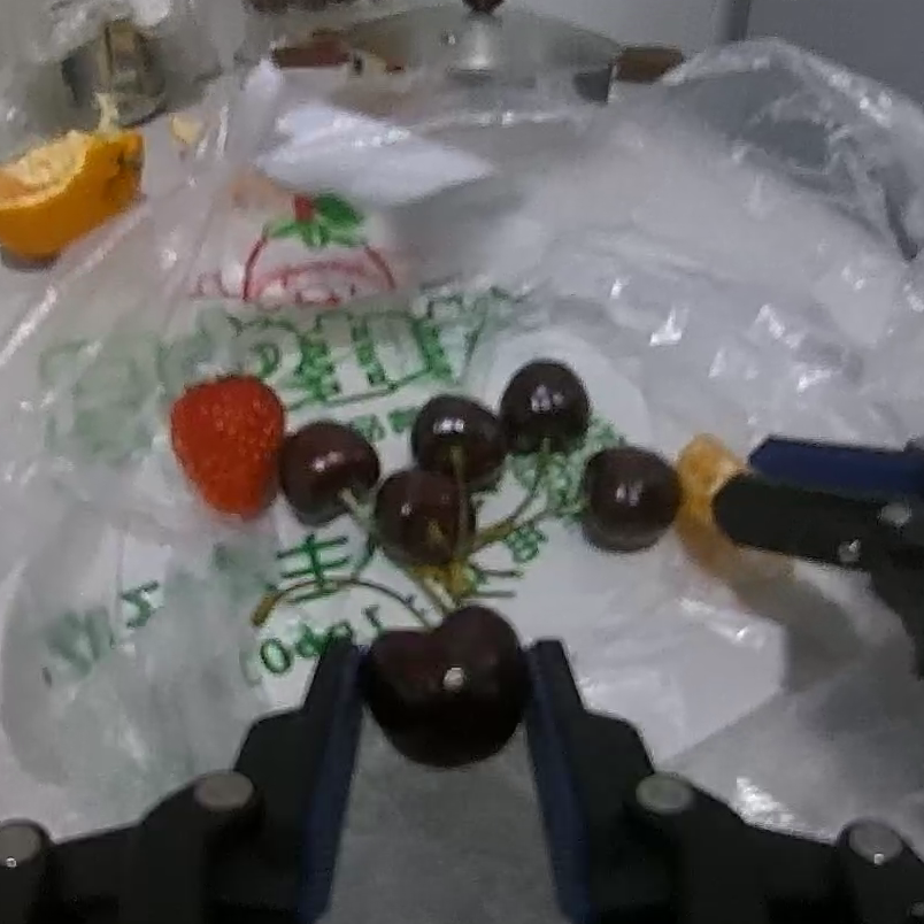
If the strawberry at 228,443 were pushed sideways toward the image's middle, would it go right or left?

Right.

If you number the objects in this photo along a horizontal line so that the dark cherry at 445,703 gets a smaller number than the strawberry at 228,443, do you start counting from the left or right?

Right.

Does reaching the strawberry at 228,443 with the camera take a longer move than reaching the dark cherry at 445,703?

Yes.

